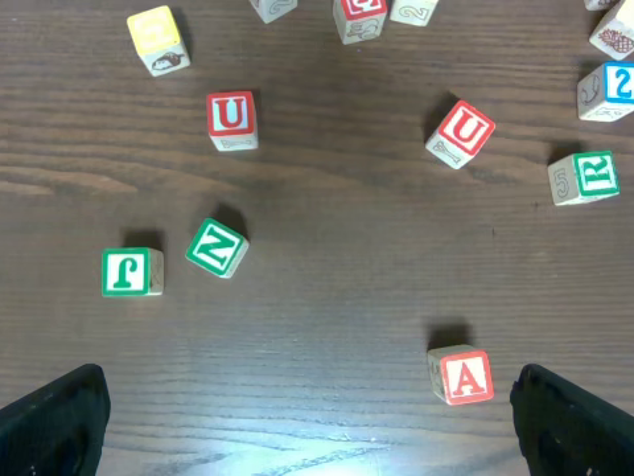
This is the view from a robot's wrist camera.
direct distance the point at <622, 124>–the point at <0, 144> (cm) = 46.2
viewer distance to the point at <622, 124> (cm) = 32.6
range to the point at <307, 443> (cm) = 28.9
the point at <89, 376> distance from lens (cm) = 8.8
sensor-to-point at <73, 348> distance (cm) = 29.0
